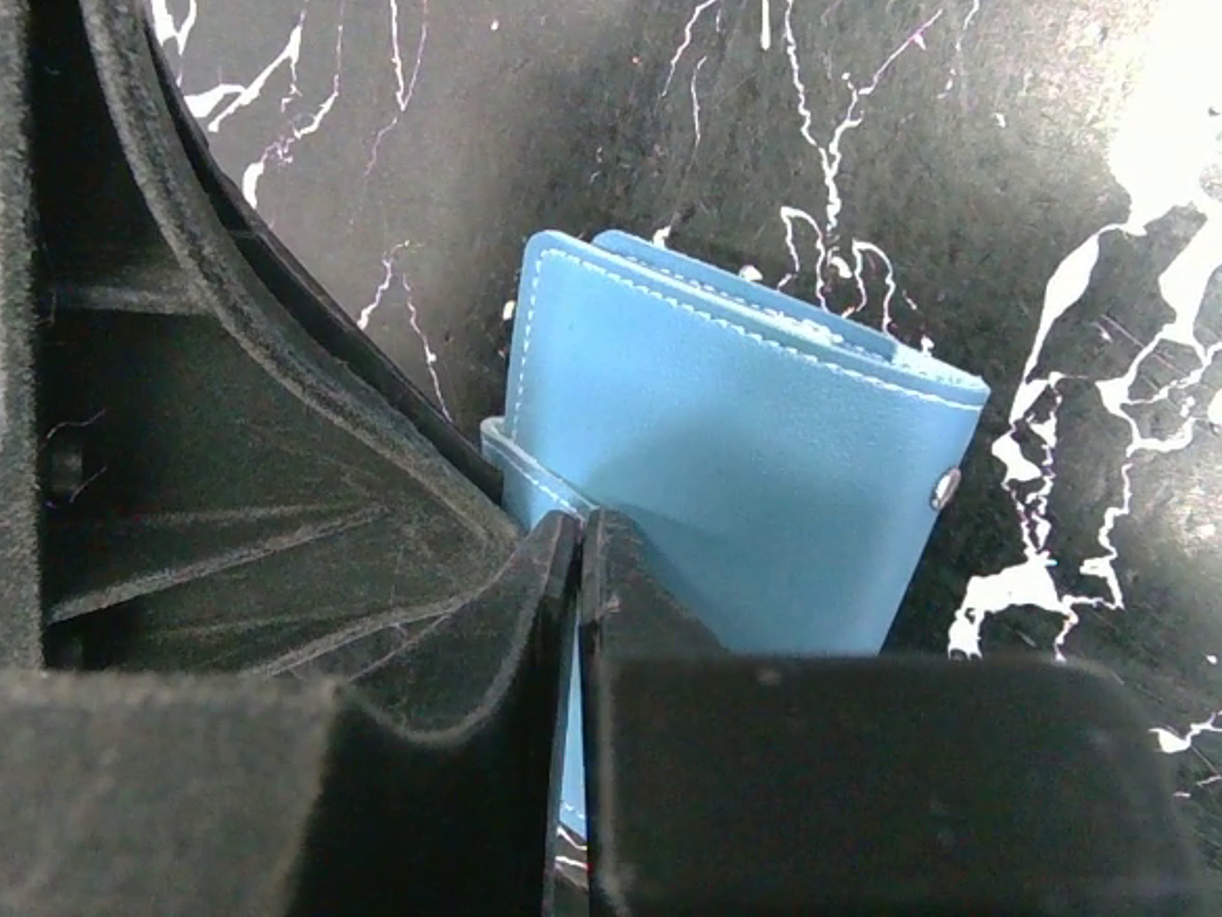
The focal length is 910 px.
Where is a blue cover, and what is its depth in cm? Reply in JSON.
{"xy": [719, 414], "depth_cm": 13.8}
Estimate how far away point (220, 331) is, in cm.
10.5
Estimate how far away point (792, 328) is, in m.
0.132
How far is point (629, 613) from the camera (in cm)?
9.8
